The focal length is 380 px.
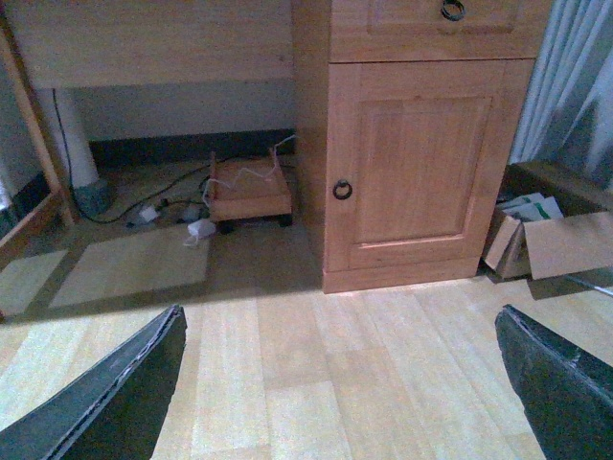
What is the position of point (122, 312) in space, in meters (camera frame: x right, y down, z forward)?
(-0.433, 0.184, 0.890)

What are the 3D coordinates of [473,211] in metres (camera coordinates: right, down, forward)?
(0.394, -0.055, 0.897)

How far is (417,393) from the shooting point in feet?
2.300

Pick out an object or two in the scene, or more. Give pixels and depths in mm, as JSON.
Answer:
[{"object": "cabinet door", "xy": [421, 163], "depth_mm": 830}]

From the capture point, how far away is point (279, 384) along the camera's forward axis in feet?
2.368

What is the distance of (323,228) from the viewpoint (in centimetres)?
88.3

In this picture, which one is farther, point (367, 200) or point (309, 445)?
point (367, 200)

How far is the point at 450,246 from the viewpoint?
933 mm

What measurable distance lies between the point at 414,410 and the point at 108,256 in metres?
0.922

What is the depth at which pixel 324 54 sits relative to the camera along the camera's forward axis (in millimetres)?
718

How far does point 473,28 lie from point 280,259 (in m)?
0.706

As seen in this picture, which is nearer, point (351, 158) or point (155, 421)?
point (155, 421)

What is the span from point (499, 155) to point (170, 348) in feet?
2.960

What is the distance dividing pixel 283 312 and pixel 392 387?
302mm

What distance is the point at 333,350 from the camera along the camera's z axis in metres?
0.797

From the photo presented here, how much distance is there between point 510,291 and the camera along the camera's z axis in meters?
0.940

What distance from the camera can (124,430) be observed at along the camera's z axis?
0.074 meters

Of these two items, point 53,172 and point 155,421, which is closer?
point 155,421
